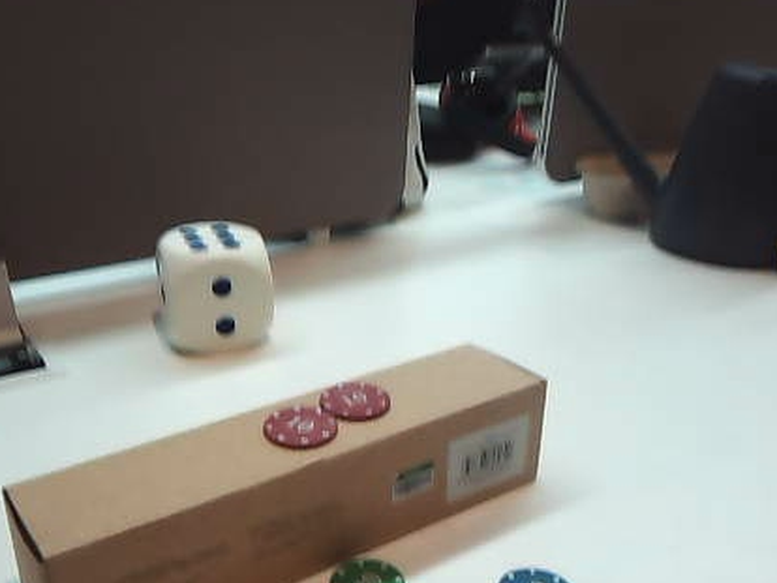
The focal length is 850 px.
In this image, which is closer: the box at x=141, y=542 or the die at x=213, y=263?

Of the die at x=213, y=263 and the box at x=141, y=542, the one nearer the lens is the box.

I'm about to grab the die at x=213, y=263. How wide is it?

To fit around the die at x=213, y=263, the fingers should spread 85 mm.

